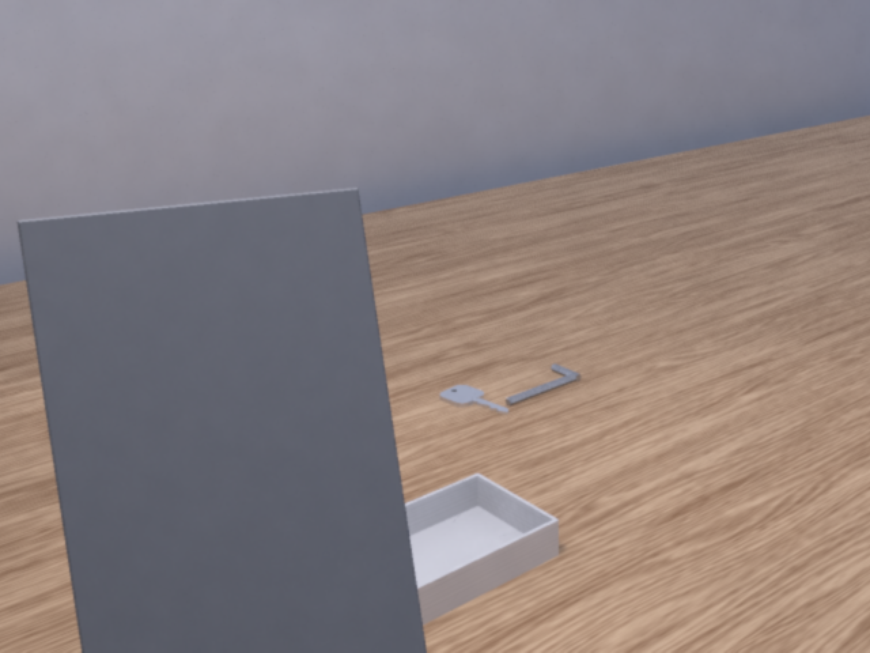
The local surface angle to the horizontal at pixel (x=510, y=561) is 90 deg.
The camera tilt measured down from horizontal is 21 deg.
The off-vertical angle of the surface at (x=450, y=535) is 90 deg.
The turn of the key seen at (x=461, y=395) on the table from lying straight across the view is 45 deg.
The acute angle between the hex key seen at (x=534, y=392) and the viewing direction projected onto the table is 53 deg.
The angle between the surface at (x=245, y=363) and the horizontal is 68 deg.
